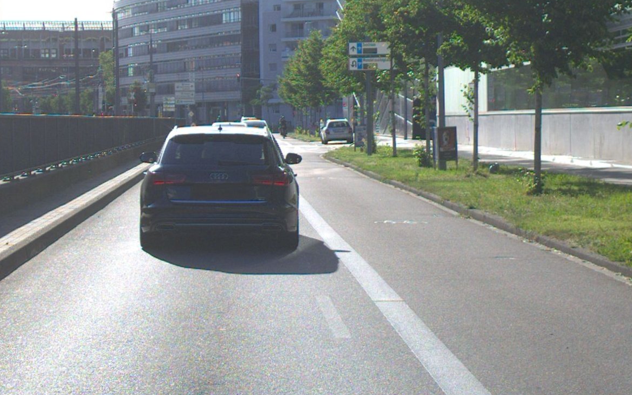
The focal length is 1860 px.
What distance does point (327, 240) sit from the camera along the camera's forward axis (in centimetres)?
2293

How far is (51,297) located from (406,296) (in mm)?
2970

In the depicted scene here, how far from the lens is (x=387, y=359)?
11885mm

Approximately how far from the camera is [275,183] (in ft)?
66.2

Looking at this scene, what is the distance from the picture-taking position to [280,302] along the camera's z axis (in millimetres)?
15190

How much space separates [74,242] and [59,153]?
1094 centimetres

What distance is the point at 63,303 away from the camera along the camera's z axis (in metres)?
15.0

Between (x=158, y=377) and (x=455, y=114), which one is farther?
(x=455, y=114)

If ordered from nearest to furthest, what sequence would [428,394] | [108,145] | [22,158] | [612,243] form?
[428,394] → [612,243] → [22,158] → [108,145]

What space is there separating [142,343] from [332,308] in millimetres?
2475

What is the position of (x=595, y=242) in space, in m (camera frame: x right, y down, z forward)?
(3.15, 0.51, 21.10)

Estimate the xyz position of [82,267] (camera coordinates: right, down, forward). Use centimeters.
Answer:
(-234, 70, 1861)

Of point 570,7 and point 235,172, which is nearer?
point 235,172

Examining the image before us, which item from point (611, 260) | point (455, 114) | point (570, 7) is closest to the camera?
point (611, 260)

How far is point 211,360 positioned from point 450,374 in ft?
5.06

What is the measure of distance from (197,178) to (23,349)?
8.23 m

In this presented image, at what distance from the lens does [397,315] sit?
14317 millimetres

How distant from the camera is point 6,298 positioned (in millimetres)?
15436

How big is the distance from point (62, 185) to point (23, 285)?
49.5 ft

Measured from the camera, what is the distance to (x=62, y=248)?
21014mm

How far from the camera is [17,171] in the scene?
2667cm

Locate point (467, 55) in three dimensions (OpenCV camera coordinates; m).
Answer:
(4.31, -4.01, 52.88)

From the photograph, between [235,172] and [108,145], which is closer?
[235,172]
